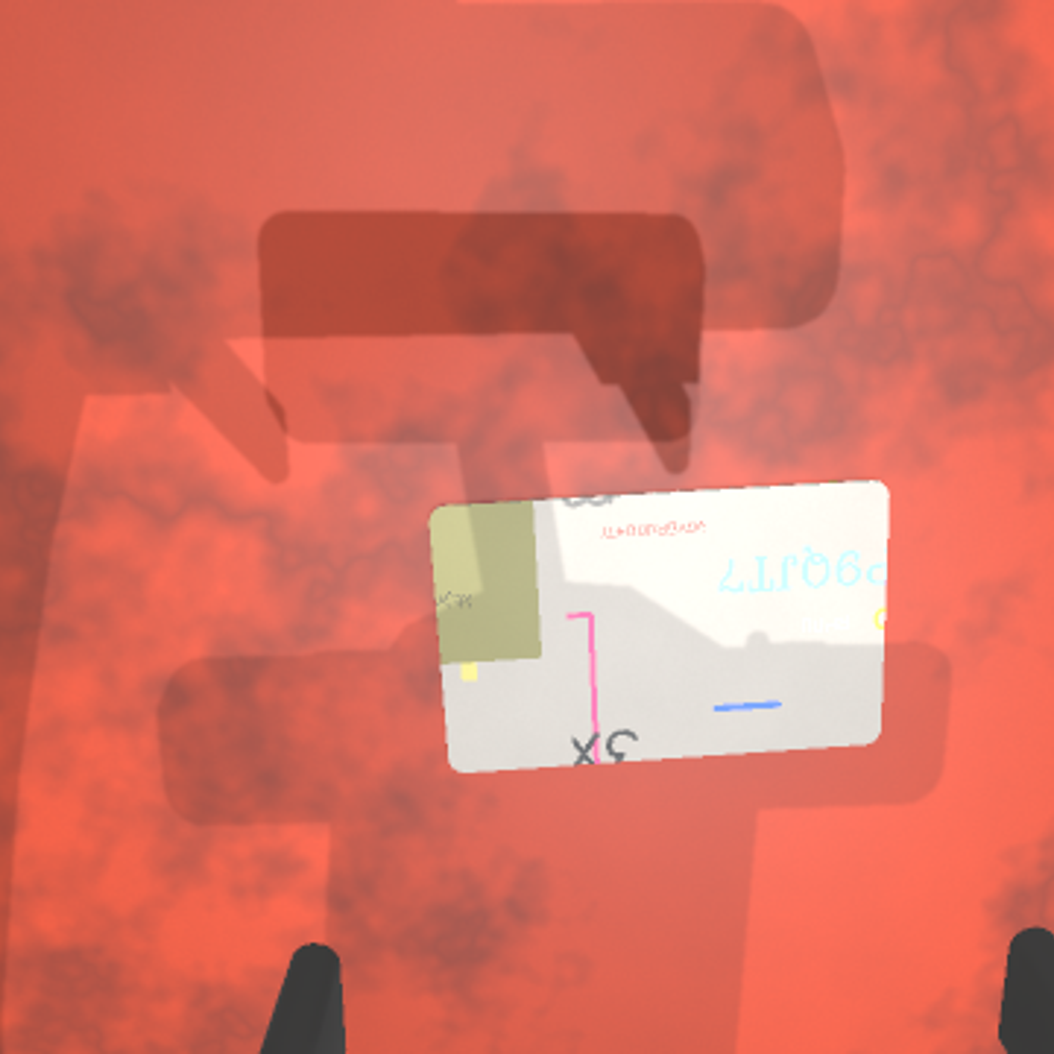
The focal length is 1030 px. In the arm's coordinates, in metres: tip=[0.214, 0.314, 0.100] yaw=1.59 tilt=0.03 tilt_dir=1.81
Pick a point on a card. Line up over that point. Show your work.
Card: at (660, 625)
Going straight down, the gripper lands at: (583, 612)
Offset right in the image ≈ 0.014 m
Offset up in the image ≈ -0.003 m
Image right, in the arm's axes = (cos(yaw), sin(yaw)) = (cos(1.59), sin(1.59)) = (-0.019, 1.000)
Image up, in the arm's axes = (-sin(yaw), cos(yaw)) = (-1.000, -0.019)
Move = offset right × image right + offset up × image up = 0.014 × (-0.019, 1.000) + (-0.003) × (-1.000, -0.019) = (0.003, 0.014) m
New position = tip + move = (0.214, 0.314) + (0.003, 0.014) = (0.217, 0.328) m
Length of the move = √(0.003² + 0.014²) = 0.014 m
Lined up already (within 0.02 m)? 0.014 < 0.02, so yes
